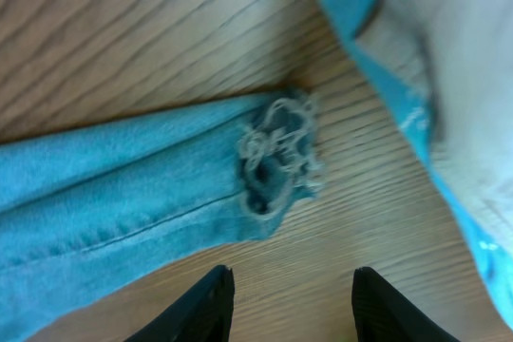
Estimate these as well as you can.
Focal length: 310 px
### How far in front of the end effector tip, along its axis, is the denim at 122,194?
~108 mm

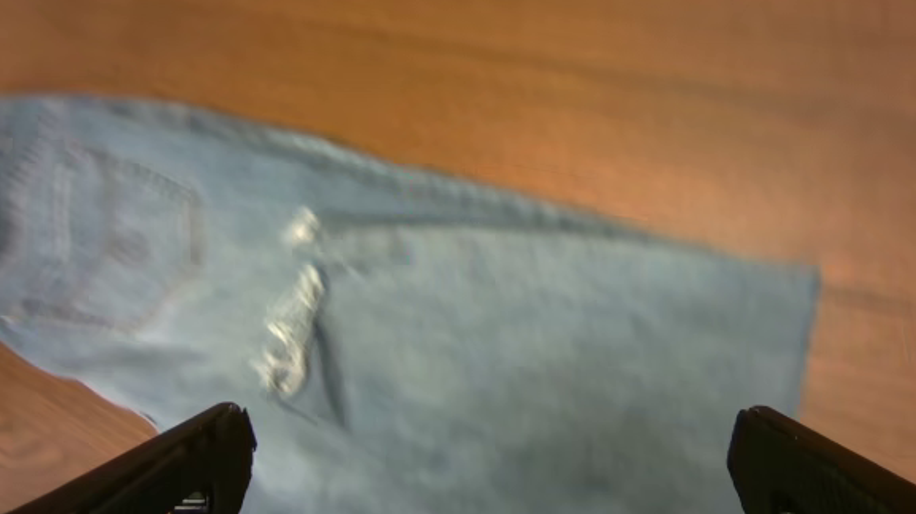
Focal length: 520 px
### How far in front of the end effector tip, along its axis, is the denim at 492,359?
~180 mm

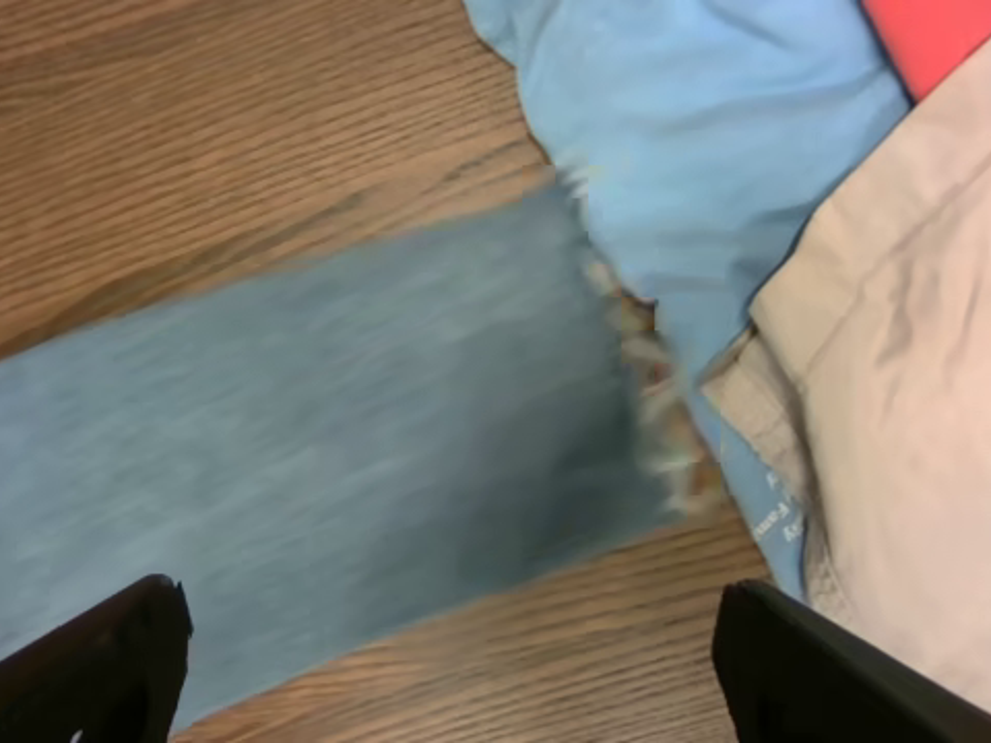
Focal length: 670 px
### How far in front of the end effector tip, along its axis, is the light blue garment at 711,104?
~179 mm

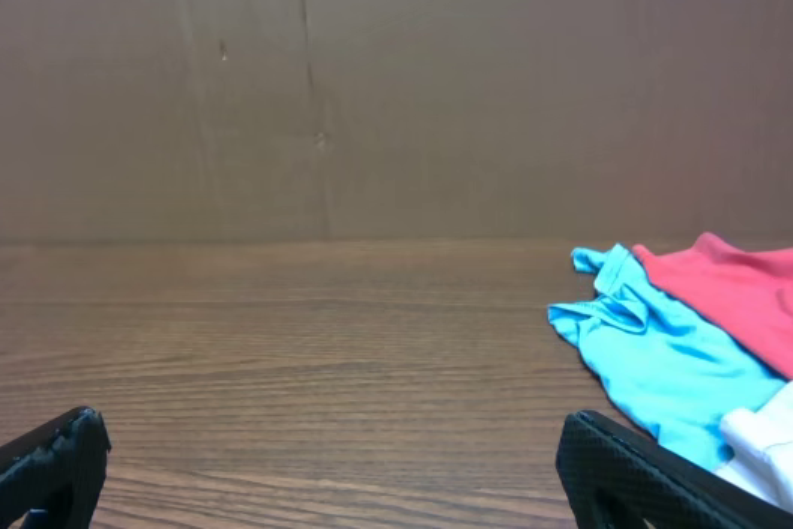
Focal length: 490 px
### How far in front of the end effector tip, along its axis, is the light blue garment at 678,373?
~214 mm

